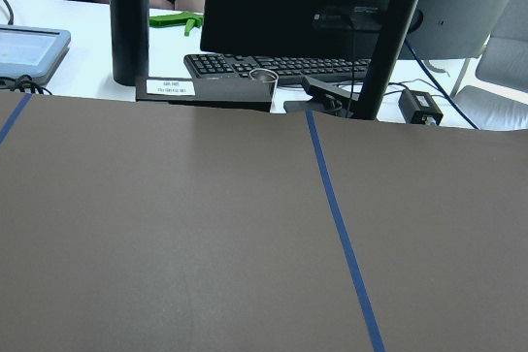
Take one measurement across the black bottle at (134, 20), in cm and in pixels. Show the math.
Physical size ≈ 6.4 cm
Edge pixels: (111, 20), (148, 20)
Size in pixels = 148 − 111 = 37 px
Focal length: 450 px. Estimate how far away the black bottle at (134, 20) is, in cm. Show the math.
Distance from the camera = focal length × physical size / size in pixels = 450 × 6.4 / 37 = 77.8 cm
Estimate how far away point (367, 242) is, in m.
0.467
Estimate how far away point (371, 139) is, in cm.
62.2
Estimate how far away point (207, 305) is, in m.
0.387
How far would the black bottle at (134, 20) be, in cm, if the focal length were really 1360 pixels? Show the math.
Distance from the camera = focal length × physical size / size in pixels = 1360 × 6.4 / 37 = 235.2 cm
